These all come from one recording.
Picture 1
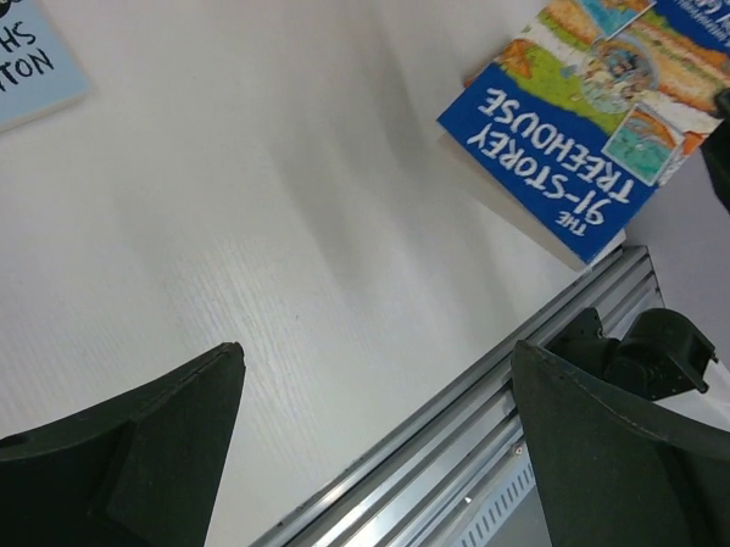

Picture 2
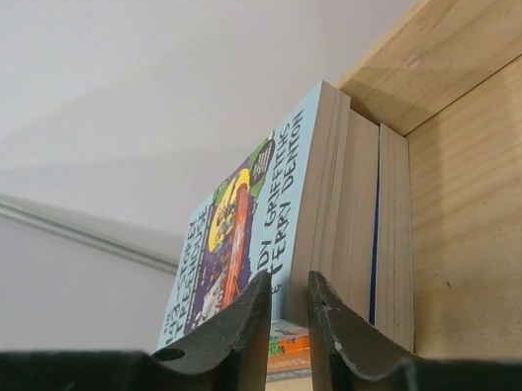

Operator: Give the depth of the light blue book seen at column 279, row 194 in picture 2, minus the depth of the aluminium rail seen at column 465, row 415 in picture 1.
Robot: -0.274 m
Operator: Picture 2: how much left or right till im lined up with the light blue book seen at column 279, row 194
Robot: left: 0.006 m
